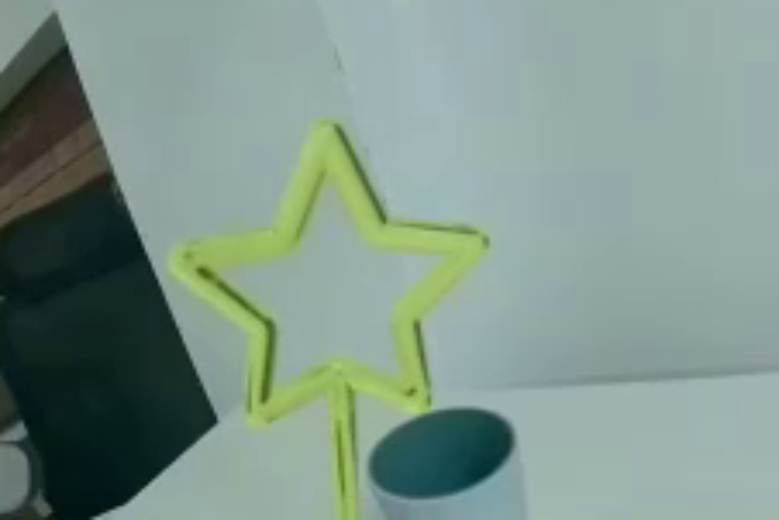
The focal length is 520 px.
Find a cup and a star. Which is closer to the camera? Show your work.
Cup: pixel (442, 476), depth ≈ 29.9 cm
Star: pixel (191, 273), depth ≈ 12.0 cm
Compare the depths: 12.0 < 29.9
Closer to the camera: star
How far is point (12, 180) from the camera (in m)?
1.192
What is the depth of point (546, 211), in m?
0.602
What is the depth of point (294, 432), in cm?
58.7
